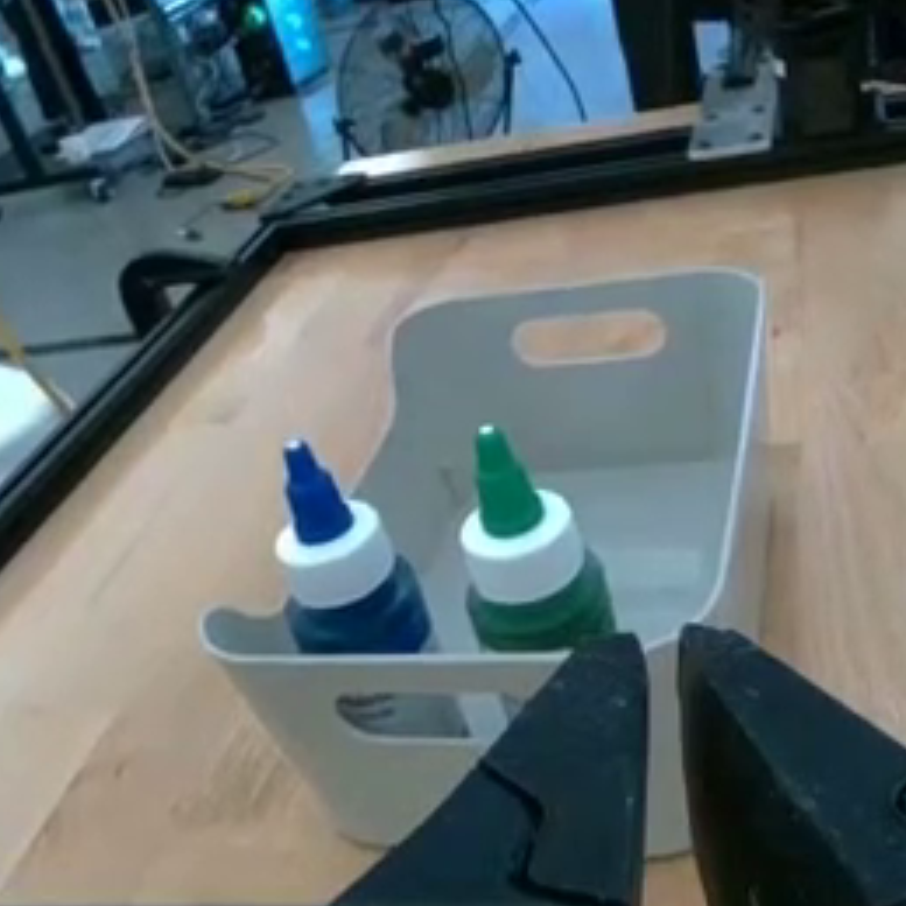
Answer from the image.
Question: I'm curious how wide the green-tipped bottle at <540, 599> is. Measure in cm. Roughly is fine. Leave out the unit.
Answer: 3

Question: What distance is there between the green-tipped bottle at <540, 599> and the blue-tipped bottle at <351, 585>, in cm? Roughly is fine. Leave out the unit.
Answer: 5

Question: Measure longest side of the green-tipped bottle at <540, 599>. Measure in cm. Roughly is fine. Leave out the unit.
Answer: 5

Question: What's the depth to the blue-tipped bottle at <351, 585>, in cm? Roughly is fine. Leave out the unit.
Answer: 28

